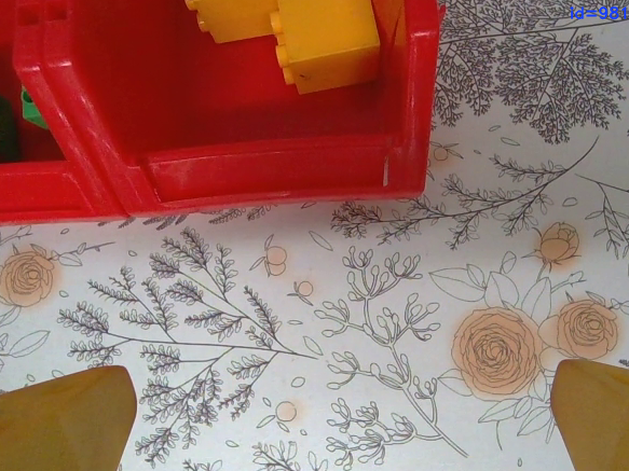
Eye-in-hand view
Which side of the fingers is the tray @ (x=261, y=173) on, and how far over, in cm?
left 3.0

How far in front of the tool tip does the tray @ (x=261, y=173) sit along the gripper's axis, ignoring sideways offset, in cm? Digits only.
8.5

